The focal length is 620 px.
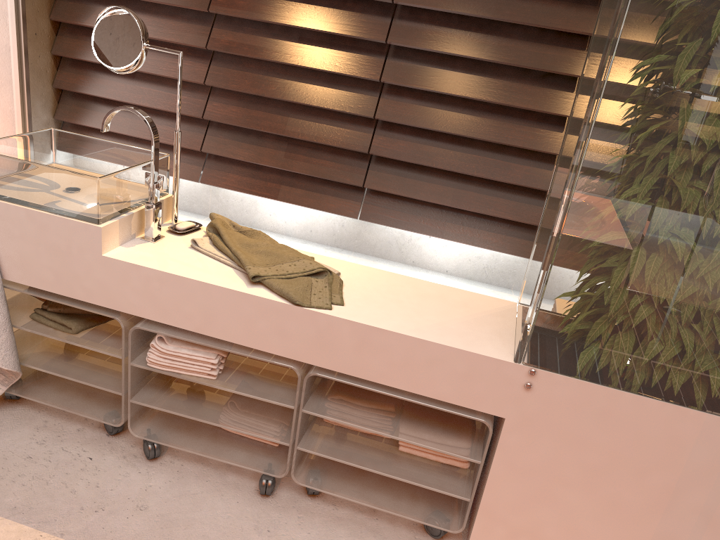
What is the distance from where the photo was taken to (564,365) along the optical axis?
1397mm

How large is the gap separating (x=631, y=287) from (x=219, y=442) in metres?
1.20

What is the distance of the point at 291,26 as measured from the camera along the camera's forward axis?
324 centimetres

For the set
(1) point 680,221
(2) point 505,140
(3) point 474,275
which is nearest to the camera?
(1) point 680,221

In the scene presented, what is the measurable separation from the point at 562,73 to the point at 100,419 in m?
2.49

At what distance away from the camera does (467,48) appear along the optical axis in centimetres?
306

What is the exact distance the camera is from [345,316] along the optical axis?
4.97ft

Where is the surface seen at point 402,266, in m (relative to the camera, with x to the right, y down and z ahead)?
(0.25, -0.02, 3.67)

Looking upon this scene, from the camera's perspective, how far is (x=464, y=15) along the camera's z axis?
3092 millimetres

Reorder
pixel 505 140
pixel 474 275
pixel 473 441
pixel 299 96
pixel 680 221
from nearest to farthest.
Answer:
pixel 680 221
pixel 473 441
pixel 505 140
pixel 299 96
pixel 474 275

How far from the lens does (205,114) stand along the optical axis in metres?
3.53

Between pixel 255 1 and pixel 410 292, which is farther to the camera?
pixel 255 1

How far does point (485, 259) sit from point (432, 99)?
3.14 feet

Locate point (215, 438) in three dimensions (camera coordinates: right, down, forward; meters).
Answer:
(-0.43, 0.50, 1.84)

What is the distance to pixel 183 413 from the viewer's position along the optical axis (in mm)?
1733

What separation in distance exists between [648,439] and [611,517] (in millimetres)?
238

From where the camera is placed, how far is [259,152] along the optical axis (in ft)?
11.6

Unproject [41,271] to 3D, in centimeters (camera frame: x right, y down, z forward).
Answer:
(-86, 0, 169)

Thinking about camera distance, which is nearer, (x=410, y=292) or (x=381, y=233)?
(x=410, y=292)

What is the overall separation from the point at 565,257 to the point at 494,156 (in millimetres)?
2036

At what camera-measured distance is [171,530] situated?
63.1 inches

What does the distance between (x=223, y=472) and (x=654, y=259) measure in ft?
4.25

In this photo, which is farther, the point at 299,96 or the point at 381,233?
the point at 381,233
